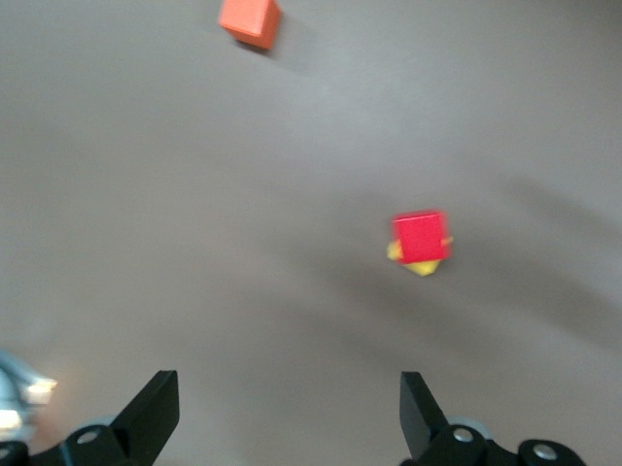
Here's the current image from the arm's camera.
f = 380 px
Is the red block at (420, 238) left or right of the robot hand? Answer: right
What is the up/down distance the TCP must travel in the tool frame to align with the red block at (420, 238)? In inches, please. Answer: 1.6 inches up
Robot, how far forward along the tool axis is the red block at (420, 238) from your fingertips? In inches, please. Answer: 9.1 inches
